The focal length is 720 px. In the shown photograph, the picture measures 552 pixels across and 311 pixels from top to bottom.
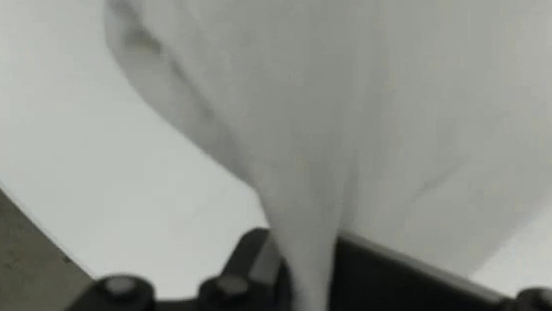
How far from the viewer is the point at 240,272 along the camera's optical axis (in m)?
0.141

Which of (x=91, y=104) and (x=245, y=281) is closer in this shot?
(x=245, y=281)

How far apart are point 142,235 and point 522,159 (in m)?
0.140

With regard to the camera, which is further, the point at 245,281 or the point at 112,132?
the point at 112,132

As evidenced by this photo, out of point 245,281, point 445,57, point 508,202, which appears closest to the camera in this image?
point 245,281

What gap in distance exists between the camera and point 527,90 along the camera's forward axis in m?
0.263

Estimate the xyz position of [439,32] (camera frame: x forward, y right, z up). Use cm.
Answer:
(23.9, 5.0, 3.9)

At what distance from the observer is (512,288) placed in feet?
0.981

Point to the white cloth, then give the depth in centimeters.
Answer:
(375, 34), 22.0 centimeters

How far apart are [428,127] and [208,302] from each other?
13.7 centimetres

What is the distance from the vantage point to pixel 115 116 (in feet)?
0.838

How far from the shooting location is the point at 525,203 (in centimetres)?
27.7

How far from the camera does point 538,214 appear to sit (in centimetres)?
28.5

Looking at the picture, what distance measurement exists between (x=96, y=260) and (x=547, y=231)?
0.567ft

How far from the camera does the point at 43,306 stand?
1224 millimetres

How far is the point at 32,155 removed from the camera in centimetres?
25.8

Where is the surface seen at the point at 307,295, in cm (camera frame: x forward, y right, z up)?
(15.1, 0.6, -2.9)

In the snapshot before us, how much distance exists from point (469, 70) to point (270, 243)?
0.127m
